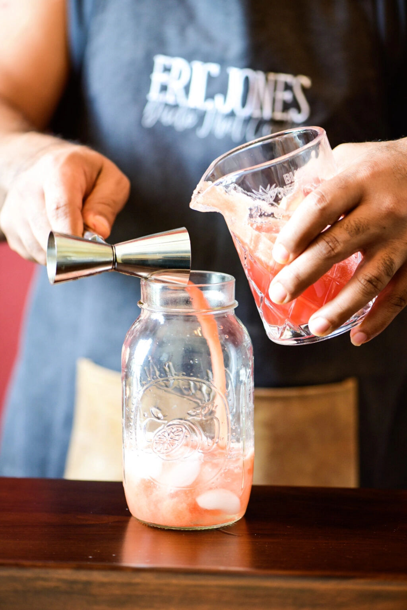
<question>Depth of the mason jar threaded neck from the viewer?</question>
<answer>The picture puts the mason jar threaded neck at a depth of 66.4 centimetres.</answer>
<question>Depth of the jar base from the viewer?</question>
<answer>The picture puts the jar base at a depth of 66.0 centimetres.</answer>
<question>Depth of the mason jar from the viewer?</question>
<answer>The picture puts the mason jar at a depth of 67.7 centimetres.</answer>
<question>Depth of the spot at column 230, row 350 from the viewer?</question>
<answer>The picture puts the spot at column 230, row 350 at a depth of 68.3 centimetres.</answer>
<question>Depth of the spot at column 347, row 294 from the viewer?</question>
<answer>The picture puts the spot at column 347, row 294 at a depth of 64.7 centimetres.</answer>
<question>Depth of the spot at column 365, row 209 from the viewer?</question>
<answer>The picture puts the spot at column 365, row 209 at a depth of 63.9 centimetres.</answer>
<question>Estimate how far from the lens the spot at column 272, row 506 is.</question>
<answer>In this image, the depth of the spot at column 272, row 506 is roughly 70.2 centimetres.</answer>
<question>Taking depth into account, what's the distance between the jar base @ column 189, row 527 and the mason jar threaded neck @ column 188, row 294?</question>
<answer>Between the jar base @ column 189, row 527 and the mason jar threaded neck @ column 188, row 294, the distance is 15.7 centimetres.</answer>
